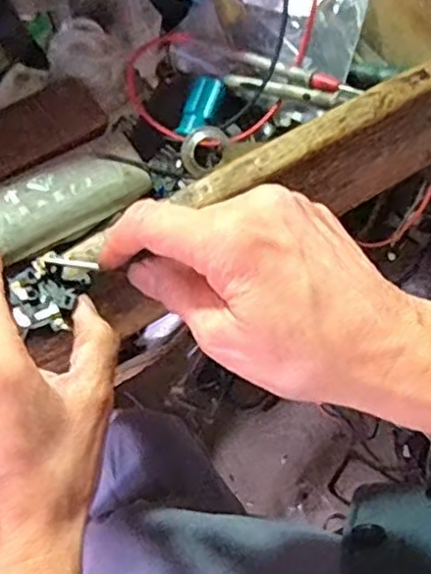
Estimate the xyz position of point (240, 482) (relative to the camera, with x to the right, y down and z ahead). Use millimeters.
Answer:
(37, 306, 1053)

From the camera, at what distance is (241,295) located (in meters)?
0.278

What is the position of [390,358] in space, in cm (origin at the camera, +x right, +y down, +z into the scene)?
(7.0, 2.9, 28.2)

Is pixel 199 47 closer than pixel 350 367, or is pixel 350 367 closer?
pixel 350 367

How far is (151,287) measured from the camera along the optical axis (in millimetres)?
326

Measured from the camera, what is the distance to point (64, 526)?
0.289 m

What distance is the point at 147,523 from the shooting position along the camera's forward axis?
0.438 meters

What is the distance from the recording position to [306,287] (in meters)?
0.277

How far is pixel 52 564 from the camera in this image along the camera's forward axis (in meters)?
0.278

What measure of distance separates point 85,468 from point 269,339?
0.341ft

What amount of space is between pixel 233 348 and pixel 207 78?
0.292 meters

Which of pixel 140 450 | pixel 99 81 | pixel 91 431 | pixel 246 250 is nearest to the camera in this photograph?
pixel 246 250

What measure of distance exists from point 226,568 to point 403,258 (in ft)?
2.130

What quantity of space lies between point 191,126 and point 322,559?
12.34 inches

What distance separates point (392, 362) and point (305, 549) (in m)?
0.211

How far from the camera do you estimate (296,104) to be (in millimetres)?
502

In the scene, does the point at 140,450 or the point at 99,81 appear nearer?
the point at 99,81

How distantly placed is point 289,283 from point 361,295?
0.032 m

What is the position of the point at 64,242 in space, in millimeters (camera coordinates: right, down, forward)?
(-105, -30, 457)

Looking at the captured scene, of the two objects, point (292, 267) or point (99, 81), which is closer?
point (292, 267)

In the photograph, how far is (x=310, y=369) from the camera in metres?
0.281

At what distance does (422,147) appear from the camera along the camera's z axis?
499 mm

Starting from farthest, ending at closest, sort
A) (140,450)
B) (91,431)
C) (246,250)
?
(140,450) > (91,431) > (246,250)
